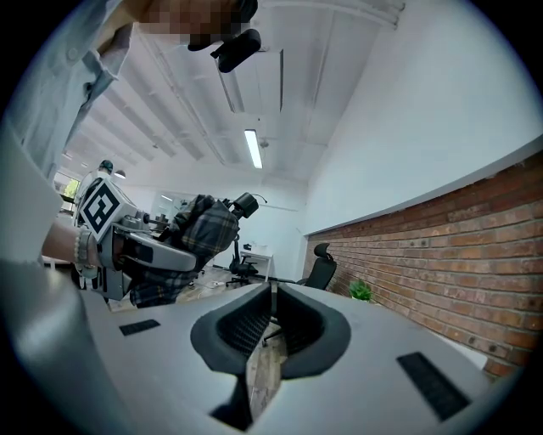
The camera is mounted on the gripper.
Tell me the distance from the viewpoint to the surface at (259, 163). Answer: 323.0 cm
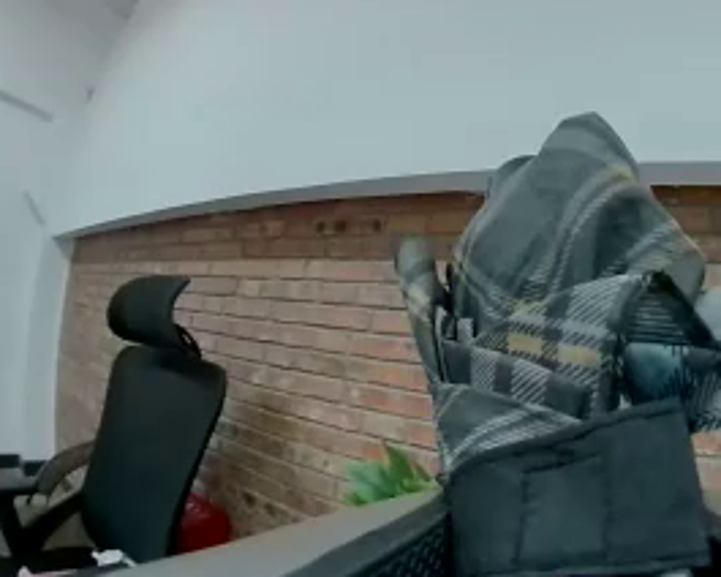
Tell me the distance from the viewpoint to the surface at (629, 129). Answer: 56.4 cm
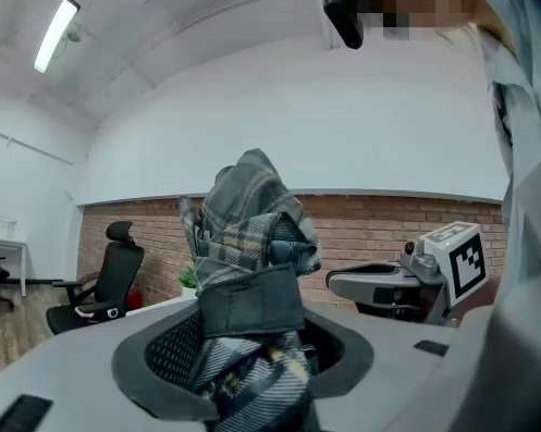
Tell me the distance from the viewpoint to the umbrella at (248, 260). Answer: 9.7 cm
